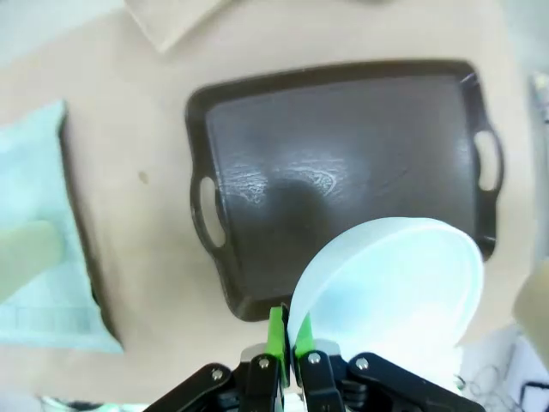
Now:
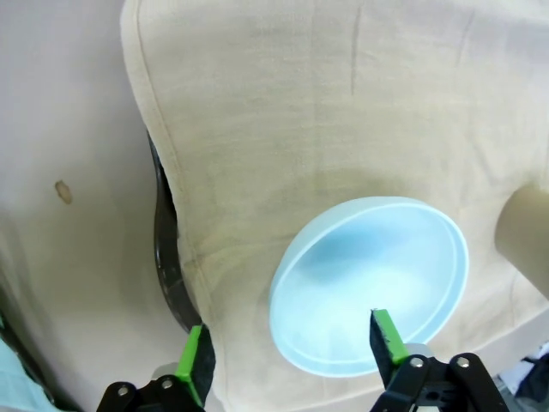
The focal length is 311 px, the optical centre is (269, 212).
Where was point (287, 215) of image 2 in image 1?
[233, 183]
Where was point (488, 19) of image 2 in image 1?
[347, 61]
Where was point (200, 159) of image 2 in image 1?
[189, 156]
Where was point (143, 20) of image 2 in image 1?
[163, 96]
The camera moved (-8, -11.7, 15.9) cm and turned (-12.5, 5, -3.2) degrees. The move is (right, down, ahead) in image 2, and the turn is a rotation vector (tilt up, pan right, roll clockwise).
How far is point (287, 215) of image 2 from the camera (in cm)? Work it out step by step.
In image 1: (233, 183)
Lens distortion: small
Corrected for the turn = (233, 183) rotated by (12.5, -5, 3.2) degrees = (206, 108)
Disparity in y = 108 - 215 = -107 px
Pixels from centre = 108 - 212 = -104 px
Depth = (focal length * move down - pixels from centre * move ahead) / disparity = (311 * (-11.7) - (-104) * 15.9) / (-107) = (-3638.7 - (-1653.6)) / (-107) = -1985.1 / (-107) = 18.6 cm
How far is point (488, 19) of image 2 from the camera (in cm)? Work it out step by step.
In image 1: (347, 61)
Lens distortion: too large to triangulate
Depth by eye ≈ 15.6 cm
